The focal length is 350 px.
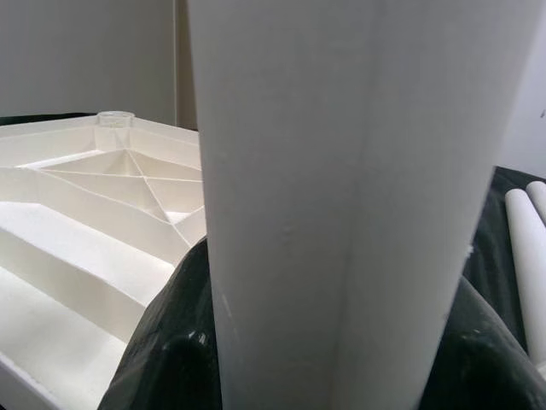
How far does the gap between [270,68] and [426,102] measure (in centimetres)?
2.3

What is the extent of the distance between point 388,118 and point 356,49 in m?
0.011

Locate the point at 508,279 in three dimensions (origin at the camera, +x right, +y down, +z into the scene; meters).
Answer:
(0.189, 0.063, 0.273)

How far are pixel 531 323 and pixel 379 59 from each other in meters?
0.263

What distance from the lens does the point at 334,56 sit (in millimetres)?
47

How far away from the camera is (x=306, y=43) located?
4.7 cm

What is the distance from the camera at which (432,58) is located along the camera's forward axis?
0.047 m

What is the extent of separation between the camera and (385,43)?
4.6 cm

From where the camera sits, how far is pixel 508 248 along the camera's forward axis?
0.319 metres

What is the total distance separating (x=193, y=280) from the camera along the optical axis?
66mm

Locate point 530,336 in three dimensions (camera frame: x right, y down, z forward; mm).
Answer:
(167, 87, 221)

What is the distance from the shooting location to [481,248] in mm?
314

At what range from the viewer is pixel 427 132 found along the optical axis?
0.164ft

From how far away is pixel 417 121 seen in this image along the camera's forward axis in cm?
4.9

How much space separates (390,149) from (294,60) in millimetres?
19

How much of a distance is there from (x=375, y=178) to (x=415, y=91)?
0.044 ft

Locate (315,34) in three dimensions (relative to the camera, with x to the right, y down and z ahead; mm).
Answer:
(6, -22, 46)
